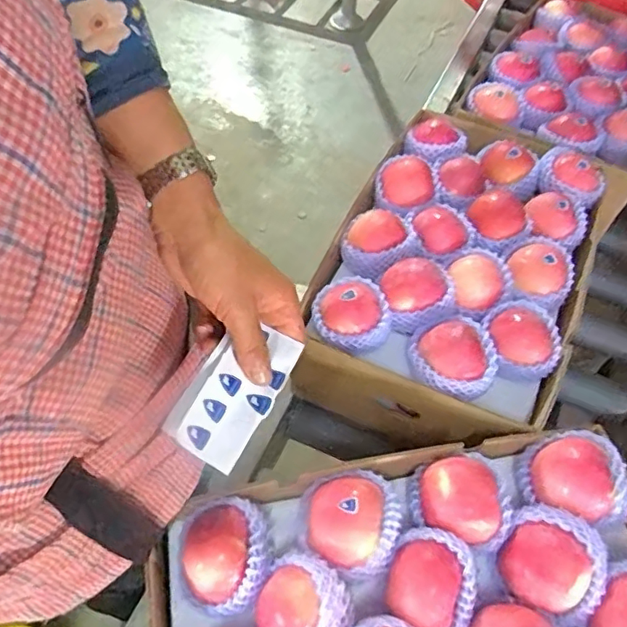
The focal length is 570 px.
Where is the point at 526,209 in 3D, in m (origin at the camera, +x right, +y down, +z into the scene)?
(0.303, -0.148, 0.809)

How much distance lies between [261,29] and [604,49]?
1.498 m

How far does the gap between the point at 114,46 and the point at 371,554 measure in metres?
0.459

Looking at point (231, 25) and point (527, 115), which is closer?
point (527, 115)

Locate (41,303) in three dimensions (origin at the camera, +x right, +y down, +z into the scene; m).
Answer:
(-0.102, -0.004, 0.212)

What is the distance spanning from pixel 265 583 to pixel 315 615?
60 millimetres

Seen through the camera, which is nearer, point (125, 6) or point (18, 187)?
point (18, 187)

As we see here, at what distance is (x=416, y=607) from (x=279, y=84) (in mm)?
1915

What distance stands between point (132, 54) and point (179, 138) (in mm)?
53

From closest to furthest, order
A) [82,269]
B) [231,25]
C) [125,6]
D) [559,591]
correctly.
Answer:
1. [82,269]
2. [125,6]
3. [559,591]
4. [231,25]

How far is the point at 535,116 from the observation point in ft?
3.091

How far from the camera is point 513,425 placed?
623 millimetres

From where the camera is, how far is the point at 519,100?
965mm

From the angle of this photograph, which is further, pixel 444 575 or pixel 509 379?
pixel 509 379

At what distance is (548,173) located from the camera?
84.4cm

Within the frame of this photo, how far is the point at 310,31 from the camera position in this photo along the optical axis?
7.276ft

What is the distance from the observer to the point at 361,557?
52.8 cm

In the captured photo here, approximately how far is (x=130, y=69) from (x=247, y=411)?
0.221 metres

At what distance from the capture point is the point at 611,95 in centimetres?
96.4

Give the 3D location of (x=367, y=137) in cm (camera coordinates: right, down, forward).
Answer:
(17.5, -56.9, 183.6)

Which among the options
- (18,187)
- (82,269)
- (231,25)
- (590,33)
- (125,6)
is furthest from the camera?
(231,25)

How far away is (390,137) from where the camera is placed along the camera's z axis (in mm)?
1839

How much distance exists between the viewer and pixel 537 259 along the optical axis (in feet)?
2.463
